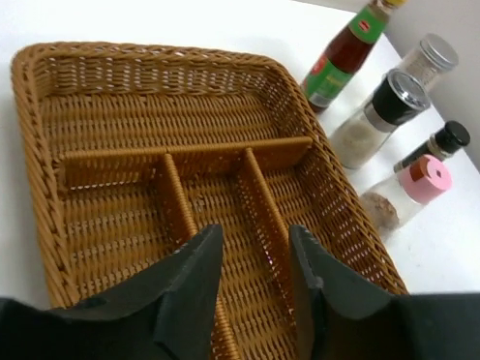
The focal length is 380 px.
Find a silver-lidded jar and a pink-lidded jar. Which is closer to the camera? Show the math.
Silver-lidded jar: at (433, 59), depth ≈ 48.5 cm
Pink-lidded jar: at (399, 197), depth ≈ 43.5 cm
Compare the depths: 43.5 < 48.5
Closer: pink-lidded jar
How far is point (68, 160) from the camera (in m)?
0.288
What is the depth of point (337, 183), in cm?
40.8
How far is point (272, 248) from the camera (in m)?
0.364
